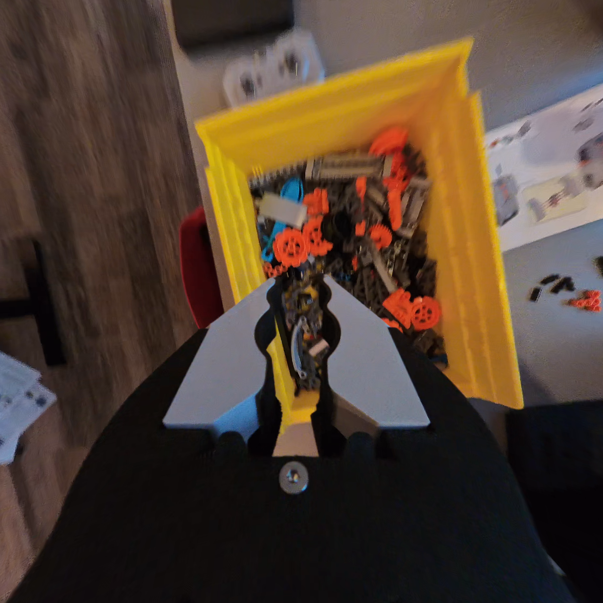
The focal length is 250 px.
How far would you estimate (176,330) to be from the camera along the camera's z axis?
43.05 inches

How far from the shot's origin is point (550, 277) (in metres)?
0.283

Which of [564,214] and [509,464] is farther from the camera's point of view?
[509,464]

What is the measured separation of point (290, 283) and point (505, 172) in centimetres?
26.5

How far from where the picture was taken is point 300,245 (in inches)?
11.06

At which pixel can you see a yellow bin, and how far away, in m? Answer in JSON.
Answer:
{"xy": [326, 107], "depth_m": 0.211}

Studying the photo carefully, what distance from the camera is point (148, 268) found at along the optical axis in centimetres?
108.0

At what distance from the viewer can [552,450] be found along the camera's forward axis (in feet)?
0.928

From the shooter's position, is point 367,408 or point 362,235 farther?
point 362,235

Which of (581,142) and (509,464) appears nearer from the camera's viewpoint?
(581,142)

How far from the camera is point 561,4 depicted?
10.04 inches

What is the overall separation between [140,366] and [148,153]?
0.901 m

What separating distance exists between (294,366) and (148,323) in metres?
1.046

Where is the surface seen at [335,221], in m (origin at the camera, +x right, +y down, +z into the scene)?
(0.034, -0.080, 0.253)

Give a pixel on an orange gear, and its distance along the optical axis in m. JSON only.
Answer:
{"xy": [290, 246], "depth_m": 0.278}

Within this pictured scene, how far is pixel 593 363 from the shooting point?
288 mm

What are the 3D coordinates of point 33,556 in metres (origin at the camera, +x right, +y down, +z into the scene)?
(-1.352, 1.286, 1.278)

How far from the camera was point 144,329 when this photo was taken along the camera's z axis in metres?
1.109

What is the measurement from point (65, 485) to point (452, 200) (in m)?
1.892
